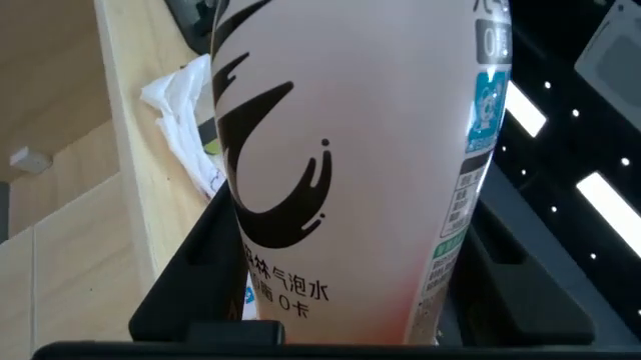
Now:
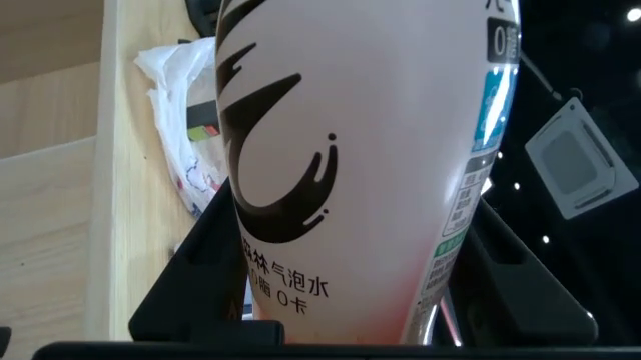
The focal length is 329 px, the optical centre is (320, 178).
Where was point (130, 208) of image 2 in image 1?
[164, 225]
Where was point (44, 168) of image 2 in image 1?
[89, 208]
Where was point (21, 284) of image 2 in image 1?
[93, 305]
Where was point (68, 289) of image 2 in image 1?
[128, 301]
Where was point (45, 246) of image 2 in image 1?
[103, 271]
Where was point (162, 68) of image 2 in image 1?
[164, 97]
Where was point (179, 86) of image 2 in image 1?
[184, 109]
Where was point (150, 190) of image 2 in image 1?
[180, 206]
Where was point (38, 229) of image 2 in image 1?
[95, 259]
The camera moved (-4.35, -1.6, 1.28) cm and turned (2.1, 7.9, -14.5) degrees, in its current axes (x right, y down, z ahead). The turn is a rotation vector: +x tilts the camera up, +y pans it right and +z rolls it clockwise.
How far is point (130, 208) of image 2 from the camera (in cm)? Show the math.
Match in image 1: (164, 225)
Lens distortion: small
Without the rotation = (164, 225) rotated by (-2.1, -7.9, 14.5) degrees = (95, 191)
Parallax in x = 95 - 130 = -35 px
Pixels from centre = 95 - 320 = -225 px
Depth = (focal length * move right - pixels from centre * move ahead) / parallax = (329 * (-4.35) - (-225) * 1.28) / (-35) = (-1431.15 - (-288)) / (-35) = -1143.15 / (-35) = 32.7 cm
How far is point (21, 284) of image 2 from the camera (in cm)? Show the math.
Match in image 1: (93, 305)
Lens distortion: small
Without the rotation = (93, 305) rotated by (-2.1, -7.9, 14.5) degrees = (-16, 260)
Parallax in x = -16 - 21 = -37 px
Pixels from centre = -16 - 320 = -336 px
Depth = (focal length * move right - pixels from centre * move ahead) / parallax = (329 * (-4.35) - (-336) * 1.28) / (-37) = (-1431.15 - (-430.08)) / (-37) = -1001.07 / (-37) = 27.1 cm
